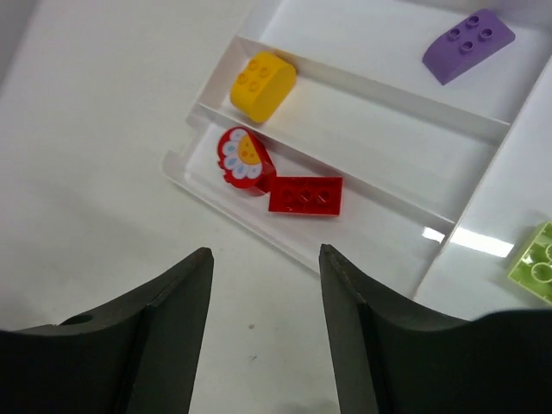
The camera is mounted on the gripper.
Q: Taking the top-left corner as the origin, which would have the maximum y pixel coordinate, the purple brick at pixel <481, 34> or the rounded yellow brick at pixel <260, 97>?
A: the rounded yellow brick
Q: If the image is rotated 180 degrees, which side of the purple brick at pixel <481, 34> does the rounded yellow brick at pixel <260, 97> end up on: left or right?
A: right
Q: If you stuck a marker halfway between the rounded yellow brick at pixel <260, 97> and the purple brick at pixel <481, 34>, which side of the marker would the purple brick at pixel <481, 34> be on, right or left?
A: right
